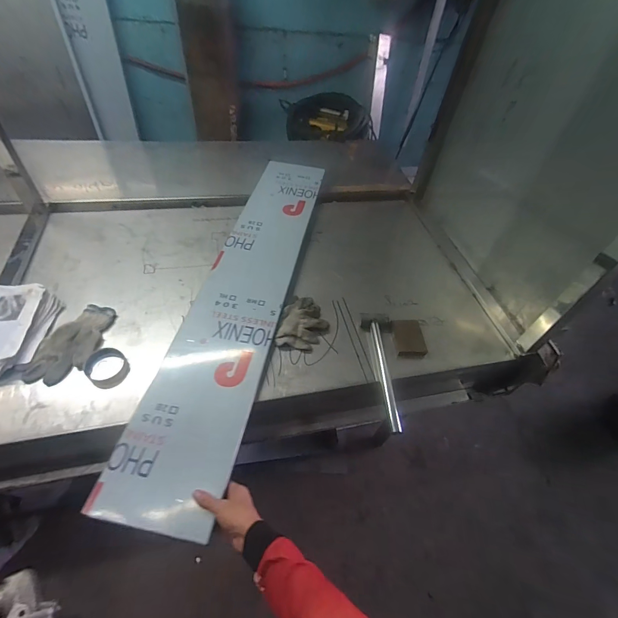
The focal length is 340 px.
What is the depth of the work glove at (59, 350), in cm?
76.4
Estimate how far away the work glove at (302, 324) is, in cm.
86.0
